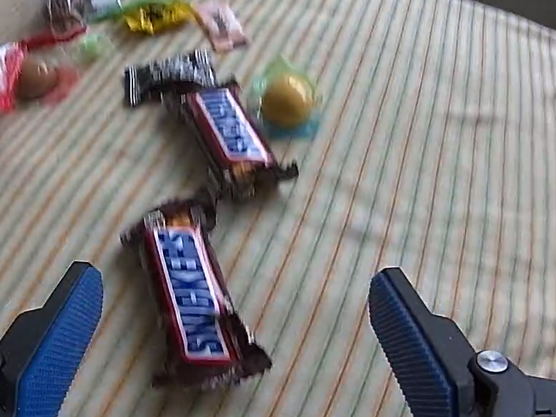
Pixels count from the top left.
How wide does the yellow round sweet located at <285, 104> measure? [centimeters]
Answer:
2.5 centimeters
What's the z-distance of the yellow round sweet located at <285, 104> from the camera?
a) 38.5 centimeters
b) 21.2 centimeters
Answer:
b)
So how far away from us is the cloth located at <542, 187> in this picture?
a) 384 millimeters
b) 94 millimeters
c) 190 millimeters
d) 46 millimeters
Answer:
c)
